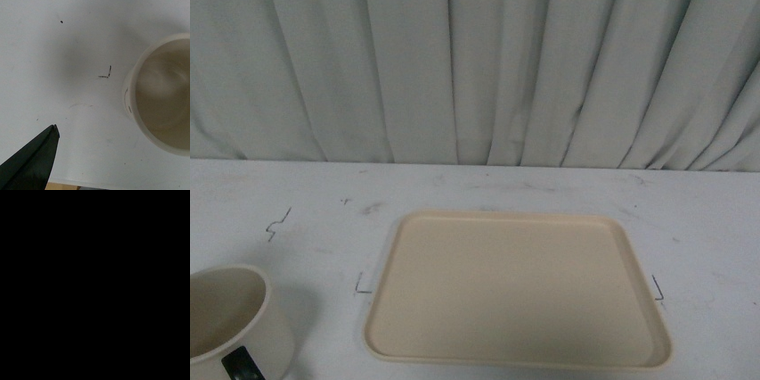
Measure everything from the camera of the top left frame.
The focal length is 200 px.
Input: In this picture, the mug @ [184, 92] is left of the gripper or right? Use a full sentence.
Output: In the photo, the mug @ [184, 92] is found to the right of the gripper.
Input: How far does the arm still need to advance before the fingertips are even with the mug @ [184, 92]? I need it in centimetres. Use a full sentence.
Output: In the gripper's forward direction, the gap from the tips to the mug @ [184, 92] measures 11.9 cm.
